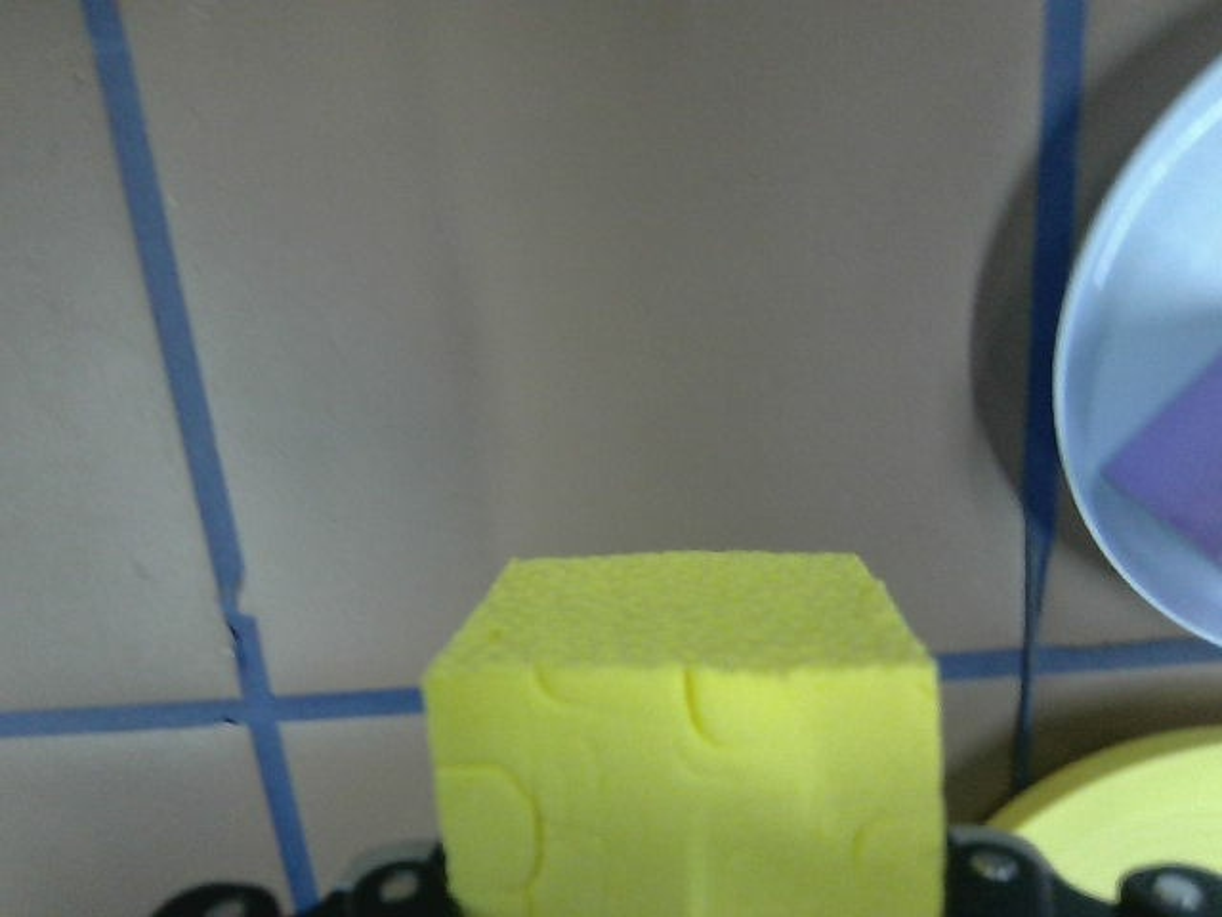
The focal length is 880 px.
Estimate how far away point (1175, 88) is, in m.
0.222
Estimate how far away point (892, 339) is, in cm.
24.4
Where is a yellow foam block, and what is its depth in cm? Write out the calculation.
Position in the image: (686, 736)
Edge pixels: (428, 734), (940, 734)
Size in the image = 940 - 428 = 512 px
True size ≈ 5.6 cm
Depth = focal length × true size / size in the image = 880 × 5.6 / 512 = 9.6 cm
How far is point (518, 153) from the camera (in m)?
0.233
